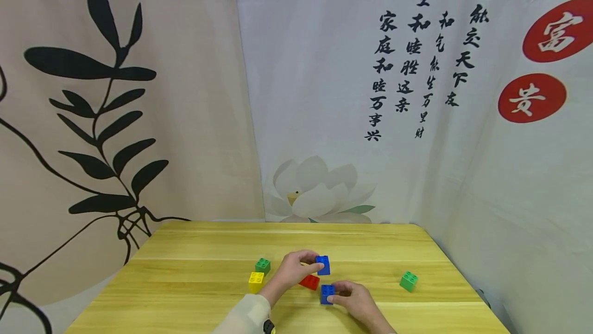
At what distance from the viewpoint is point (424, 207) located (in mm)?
823

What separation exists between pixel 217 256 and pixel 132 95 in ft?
1.83

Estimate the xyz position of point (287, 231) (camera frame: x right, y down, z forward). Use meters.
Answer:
(-0.046, 0.256, 0.793)

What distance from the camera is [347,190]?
0.79m

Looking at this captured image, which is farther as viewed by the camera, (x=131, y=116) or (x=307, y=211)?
(x=307, y=211)

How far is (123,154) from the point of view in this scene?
0.64m

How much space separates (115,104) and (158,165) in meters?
0.22

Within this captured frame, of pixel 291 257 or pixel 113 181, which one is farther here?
pixel 113 181

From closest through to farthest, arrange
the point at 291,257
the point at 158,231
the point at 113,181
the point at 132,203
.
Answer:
the point at 291,257, the point at 113,181, the point at 132,203, the point at 158,231

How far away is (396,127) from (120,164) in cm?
81.7

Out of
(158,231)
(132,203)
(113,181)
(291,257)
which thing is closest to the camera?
(291,257)

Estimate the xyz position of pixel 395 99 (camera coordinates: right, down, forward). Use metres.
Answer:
(0.271, -0.215, 0.633)

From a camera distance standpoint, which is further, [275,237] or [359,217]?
[359,217]

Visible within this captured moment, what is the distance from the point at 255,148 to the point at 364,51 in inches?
16.62

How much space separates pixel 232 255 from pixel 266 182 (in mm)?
271

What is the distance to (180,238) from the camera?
742 millimetres

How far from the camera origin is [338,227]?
0.83m

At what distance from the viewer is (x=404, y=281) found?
1.950 ft

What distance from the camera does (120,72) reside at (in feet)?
1.84

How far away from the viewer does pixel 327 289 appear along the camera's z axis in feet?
1.82

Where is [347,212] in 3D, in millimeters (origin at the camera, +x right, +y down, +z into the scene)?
(177, 191, 841)

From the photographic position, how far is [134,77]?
57.4 centimetres

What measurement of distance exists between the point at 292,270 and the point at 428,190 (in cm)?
58.2
